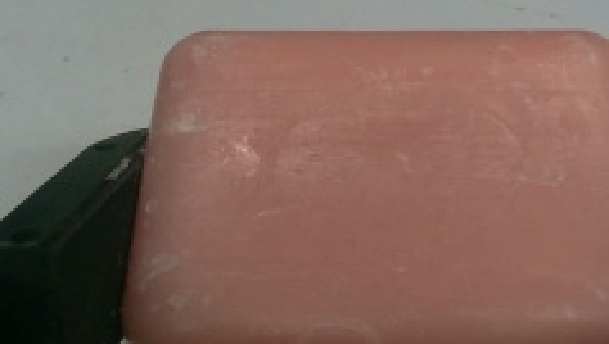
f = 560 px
Q: How do point (376, 150) and point (93, 8) compare, which is closer to the camera?
A: point (376, 150)
Q: Now find how far point (425, 127) is from the soap at (404, 206). I need it in inches. Digits only.
A: 0.4
Q: How far apart, point to point, are point (44, 88) and point (561, 275) in inches? Digits only.
A: 7.9
